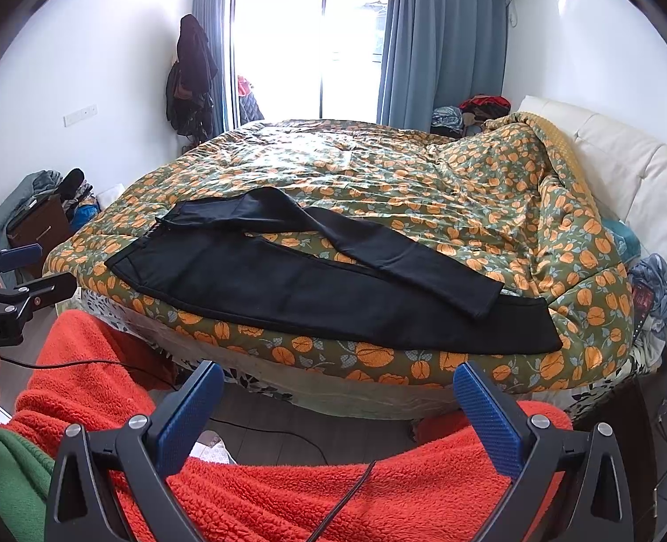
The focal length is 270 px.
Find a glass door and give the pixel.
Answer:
(306, 47)

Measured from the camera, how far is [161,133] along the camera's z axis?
6.783 feet

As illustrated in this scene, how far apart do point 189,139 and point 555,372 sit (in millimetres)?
3356

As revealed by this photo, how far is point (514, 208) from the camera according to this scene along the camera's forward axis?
30.55 inches

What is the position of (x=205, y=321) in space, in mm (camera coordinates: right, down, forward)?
(-213, 83, 415)

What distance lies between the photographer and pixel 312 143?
4.151 feet

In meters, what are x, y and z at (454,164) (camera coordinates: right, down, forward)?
(0.550, -0.492, 1.096)

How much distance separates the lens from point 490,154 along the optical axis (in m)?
0.953

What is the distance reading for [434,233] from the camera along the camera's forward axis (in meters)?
0.647

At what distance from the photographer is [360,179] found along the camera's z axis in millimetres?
915

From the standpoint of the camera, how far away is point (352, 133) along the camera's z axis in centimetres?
147.9

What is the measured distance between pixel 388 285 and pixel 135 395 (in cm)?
43.7

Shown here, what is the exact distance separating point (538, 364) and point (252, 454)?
73.5 centimetres

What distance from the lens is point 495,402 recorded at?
7.7 cm

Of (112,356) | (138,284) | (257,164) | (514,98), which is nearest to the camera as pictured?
(112,356)

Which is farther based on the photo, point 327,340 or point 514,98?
point 514,98

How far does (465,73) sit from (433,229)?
2321mm

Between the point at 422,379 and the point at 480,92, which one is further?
the point at 480,92
